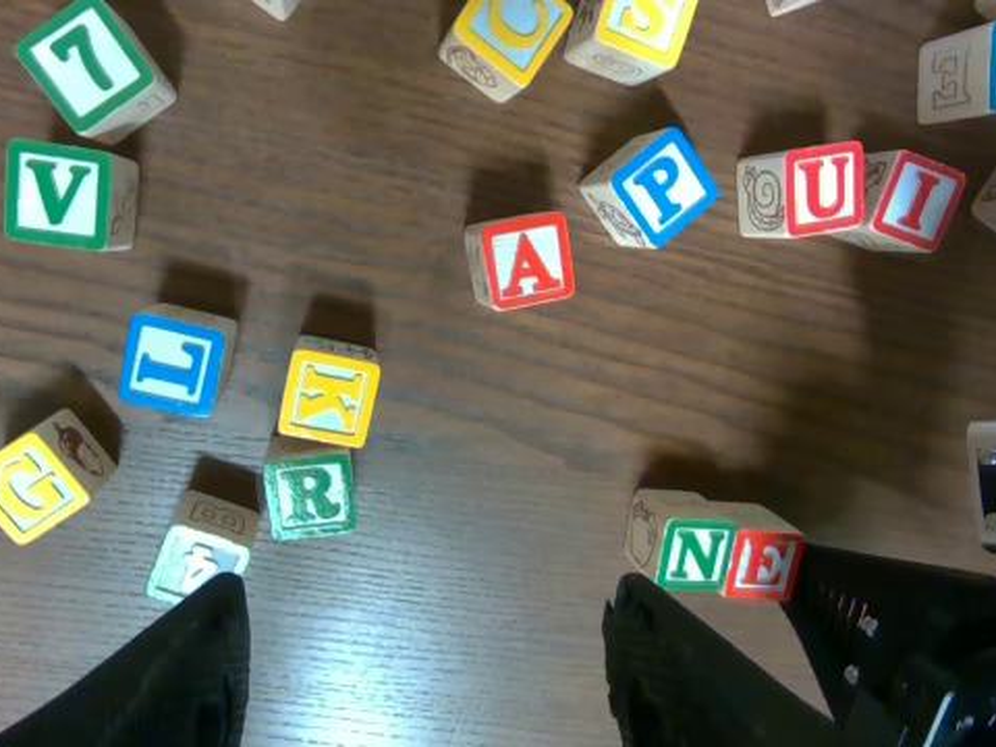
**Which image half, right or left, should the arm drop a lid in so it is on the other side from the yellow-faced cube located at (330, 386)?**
right

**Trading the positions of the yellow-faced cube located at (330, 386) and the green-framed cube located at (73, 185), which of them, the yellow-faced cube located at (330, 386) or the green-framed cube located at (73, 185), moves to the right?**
the green-framed cube

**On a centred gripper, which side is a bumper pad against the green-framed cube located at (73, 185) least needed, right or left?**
right

